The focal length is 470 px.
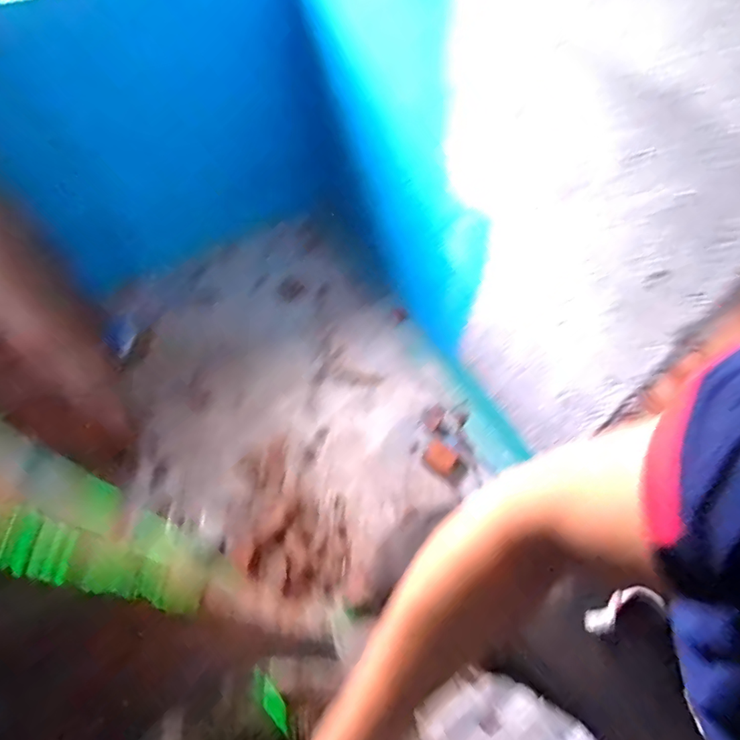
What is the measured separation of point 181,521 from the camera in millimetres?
1473

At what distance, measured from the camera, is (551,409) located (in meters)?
1.302

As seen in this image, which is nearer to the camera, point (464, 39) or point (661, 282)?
point (661, 282)

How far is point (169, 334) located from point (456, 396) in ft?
3.541

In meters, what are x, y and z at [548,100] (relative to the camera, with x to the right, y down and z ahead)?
(0.344, -0.518, 0.890)

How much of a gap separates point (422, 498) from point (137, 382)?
1068 millimetres

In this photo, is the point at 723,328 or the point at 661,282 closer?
the point at 723,328

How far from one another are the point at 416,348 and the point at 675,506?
162.4 centimetres

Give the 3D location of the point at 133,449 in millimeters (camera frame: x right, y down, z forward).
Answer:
(-792, 268, 1593)

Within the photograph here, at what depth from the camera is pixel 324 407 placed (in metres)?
1.803

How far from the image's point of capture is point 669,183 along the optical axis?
714 millimetres

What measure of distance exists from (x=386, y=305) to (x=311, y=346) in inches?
13.68

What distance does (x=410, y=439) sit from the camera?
5.786 feet

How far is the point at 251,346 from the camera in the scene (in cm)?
186.7

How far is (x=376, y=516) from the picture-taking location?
5.343 ft

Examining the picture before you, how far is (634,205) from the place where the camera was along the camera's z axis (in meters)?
0.776

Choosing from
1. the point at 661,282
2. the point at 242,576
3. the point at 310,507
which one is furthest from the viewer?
the point at 310,507

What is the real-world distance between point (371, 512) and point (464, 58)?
4.422 feet

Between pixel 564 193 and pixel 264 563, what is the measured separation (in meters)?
1.272

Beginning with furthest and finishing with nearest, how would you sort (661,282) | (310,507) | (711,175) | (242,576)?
(310,507) > (242,576) > (661,282) > (711,175)

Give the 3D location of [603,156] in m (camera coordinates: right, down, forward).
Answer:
(0.402, -0.366, 0.791)

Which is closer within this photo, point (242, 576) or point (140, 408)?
point (242, 576)

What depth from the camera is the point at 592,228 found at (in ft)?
2.897
